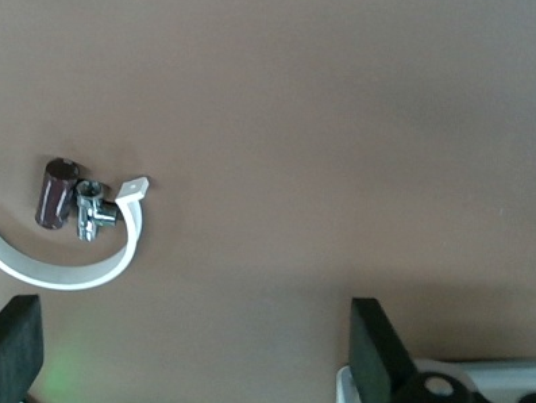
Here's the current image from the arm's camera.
The side of the gripper that the white curved clip at x=54, y=277 is on is the left.
